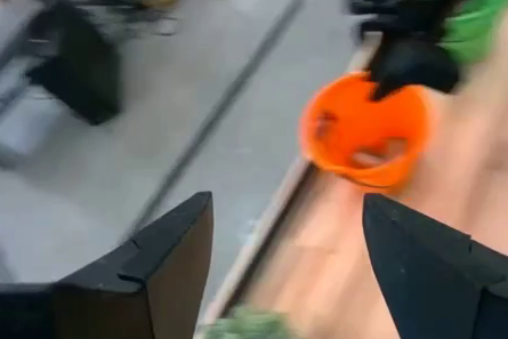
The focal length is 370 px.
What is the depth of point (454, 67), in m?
0.318
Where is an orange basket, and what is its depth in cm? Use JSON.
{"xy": [368, 122], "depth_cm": 59.4}
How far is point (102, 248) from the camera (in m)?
1.894
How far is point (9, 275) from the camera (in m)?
2.077
